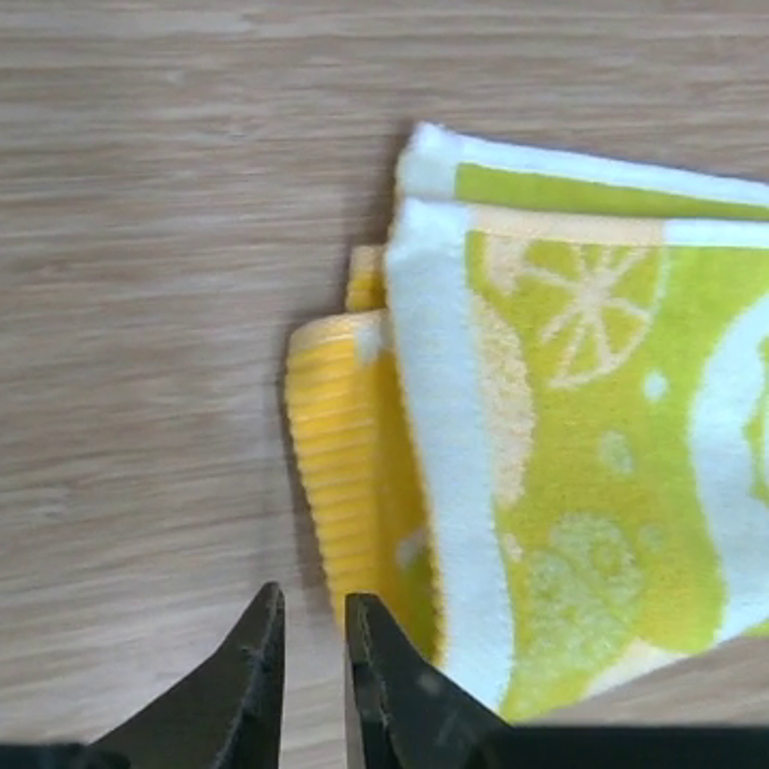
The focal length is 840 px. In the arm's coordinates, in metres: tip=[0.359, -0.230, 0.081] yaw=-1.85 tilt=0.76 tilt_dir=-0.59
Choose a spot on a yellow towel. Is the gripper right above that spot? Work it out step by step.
Yellow towel: at (523, 622)
Where the gripper would land: (246, 537)
Error right in the image ≈ 0.060 m
Error up in the image ≈ -0.018 m
Image right, in the arm's axes = (cos(yaw), sin(yaw)) = (cos(-1.85), sin(-1.85)) = (-0.276, -0.961)
Image up, in the arm's axes = (-sin(yaw), cos(yaw)) = (0.961, -0.276)
Move = error right · image right + error up · image up = 0.060 · (-0.276, -0.961) + (-0.018) · (0.961, -0.276) = (-0.034, -0.053) m
Target = tip + move = (0.359, -0.230) + (-0.034, -0.053) = (0.325, -0.283) m
Distance to move = √((-0.034)² + (-0.053)²) = 0.063 m
Lined up (within 0.02 m)? 0.063 ≥ 0.02, so no
